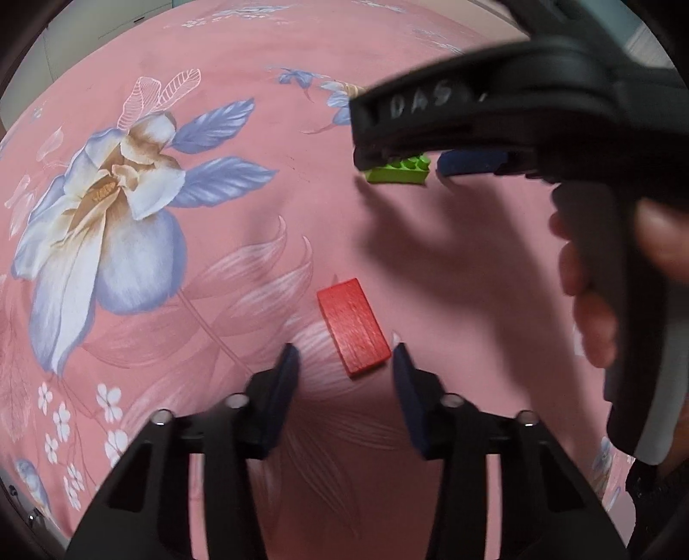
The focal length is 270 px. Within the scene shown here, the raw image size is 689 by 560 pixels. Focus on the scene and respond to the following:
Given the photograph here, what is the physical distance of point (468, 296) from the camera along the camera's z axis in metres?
0.148

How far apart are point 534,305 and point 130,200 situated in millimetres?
286

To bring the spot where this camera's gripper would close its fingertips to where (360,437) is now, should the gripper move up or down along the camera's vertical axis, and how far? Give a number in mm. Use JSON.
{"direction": "down", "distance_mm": 33}

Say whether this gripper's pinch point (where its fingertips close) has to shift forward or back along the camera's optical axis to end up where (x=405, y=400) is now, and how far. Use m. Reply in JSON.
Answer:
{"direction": "back", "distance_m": 0.038}

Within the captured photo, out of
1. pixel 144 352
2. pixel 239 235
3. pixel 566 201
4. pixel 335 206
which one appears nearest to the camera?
pixel 566 201

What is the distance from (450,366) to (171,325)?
139 mm

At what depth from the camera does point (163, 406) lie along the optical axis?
3.29 inches

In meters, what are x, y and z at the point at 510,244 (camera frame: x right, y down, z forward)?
(0.127, -0.033, 0.177)

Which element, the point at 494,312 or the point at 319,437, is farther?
the point at 494,312

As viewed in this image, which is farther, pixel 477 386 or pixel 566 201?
pixel 477 386

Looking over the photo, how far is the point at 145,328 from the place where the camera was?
0.093 meters

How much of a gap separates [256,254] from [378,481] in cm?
12.5

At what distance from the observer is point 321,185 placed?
152 millimetres

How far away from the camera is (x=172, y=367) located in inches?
3.60

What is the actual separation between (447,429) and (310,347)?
7.0 cm

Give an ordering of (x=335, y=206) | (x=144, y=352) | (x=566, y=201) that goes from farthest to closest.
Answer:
1. (x=335, y=206)
2. (x=144, y=352)
3. (x=566, y=201)

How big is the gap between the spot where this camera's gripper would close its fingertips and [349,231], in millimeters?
67

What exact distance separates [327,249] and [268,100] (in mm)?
148

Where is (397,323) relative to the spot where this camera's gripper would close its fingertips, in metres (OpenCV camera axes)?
(0.026, -0.016, 0.001)

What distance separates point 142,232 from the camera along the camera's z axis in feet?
0.361

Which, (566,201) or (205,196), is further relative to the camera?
(205,196)

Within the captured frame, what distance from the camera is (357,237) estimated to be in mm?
144

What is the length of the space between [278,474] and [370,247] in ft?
0.405

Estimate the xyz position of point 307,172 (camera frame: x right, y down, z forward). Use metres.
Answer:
(-0.025, -0.071, 0.153)

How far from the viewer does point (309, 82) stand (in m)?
0.190

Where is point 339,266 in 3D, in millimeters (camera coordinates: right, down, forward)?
(-4, -10, 135)

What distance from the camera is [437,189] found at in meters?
0.176
